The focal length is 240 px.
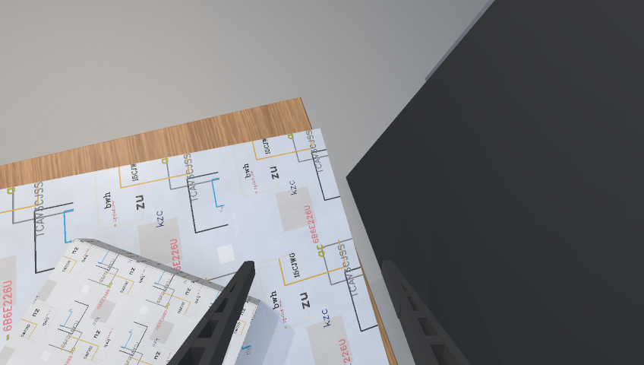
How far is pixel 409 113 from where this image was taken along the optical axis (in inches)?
21.58

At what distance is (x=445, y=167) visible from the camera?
0.49 meters

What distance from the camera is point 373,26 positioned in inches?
54.41

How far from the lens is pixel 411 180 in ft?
2.04

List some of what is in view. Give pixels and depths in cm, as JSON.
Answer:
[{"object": "book", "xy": [115, 312], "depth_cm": 23.6}]

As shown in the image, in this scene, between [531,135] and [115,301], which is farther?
[531,135]

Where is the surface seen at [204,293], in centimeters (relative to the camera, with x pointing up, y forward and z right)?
(-11.4, 25.0, -12.1)

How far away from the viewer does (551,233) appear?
33.3 cm

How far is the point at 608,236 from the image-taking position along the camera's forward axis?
0.902 feet

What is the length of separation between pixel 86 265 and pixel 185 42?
4.281ft

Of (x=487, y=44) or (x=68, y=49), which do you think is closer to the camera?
(x=487, y=44)

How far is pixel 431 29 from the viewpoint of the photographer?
143.6 cm

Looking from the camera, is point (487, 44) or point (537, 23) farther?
point (487, 44)

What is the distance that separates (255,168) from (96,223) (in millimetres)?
187

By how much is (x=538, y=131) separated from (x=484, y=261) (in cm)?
26.6

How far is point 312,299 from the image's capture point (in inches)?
11.29

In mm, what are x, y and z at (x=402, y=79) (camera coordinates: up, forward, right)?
(558, 1317, 439)

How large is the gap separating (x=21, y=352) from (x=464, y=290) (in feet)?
2.25
